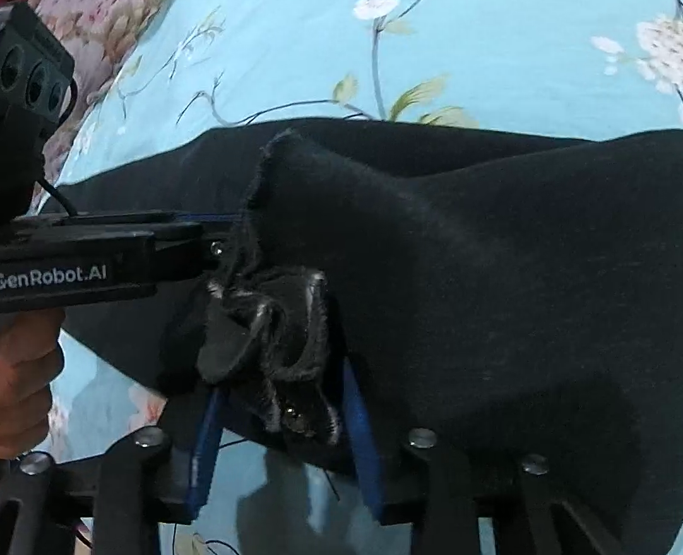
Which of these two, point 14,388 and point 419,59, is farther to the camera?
point 419,59

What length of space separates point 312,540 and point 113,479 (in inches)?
4.57

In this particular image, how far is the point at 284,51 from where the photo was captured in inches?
9.30

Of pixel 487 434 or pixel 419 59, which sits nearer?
pixel 487 434

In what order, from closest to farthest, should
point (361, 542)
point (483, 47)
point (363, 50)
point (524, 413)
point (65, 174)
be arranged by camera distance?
point (524, 413), point (361, 542), point (483, 47), point (363, 50), point (65, 174)

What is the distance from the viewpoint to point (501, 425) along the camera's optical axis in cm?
10.7

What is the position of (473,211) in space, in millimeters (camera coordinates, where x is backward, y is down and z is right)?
(-125, -21, 45)

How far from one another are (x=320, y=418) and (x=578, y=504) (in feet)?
0.265

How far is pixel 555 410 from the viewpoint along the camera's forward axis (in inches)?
3.94

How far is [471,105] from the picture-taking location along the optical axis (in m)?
0.159

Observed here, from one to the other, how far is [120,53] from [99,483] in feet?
1.896

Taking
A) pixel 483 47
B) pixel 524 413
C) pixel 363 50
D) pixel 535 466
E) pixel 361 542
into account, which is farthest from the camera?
pixel 363 50

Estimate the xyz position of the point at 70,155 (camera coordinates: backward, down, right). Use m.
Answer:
(-0.413, -0.165, -0.359)

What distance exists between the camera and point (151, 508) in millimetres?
60

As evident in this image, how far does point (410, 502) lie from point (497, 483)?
0.022 metres

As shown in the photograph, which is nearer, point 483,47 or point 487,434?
point 487,434

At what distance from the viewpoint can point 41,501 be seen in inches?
1.93

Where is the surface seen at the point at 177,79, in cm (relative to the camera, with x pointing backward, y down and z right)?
(-31.1, -18.9, -14.9)

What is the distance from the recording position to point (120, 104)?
368 mm

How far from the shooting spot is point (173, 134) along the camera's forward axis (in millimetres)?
284

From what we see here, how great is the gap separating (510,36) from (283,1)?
19.1cm

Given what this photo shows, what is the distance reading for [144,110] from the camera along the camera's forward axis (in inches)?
13.04

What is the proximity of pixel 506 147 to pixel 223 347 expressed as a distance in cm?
12.8
